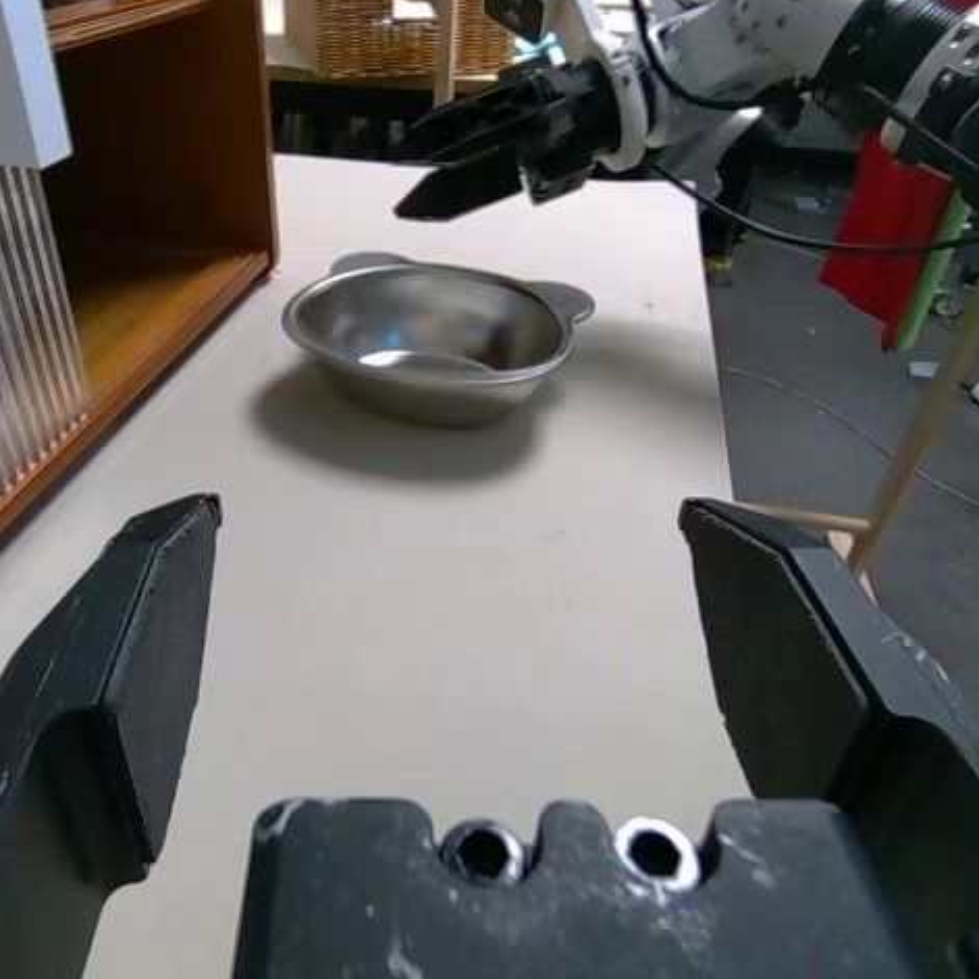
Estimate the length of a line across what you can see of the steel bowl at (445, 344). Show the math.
True size ≈ 13.8 cm
Endpoints: (281, 315), (561, 365)
Size in pixels = √((561 − 281)² + (365 − 315)²) = 284 px
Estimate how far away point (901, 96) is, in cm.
36.5
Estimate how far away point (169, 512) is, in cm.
9.6
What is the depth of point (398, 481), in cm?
35.7
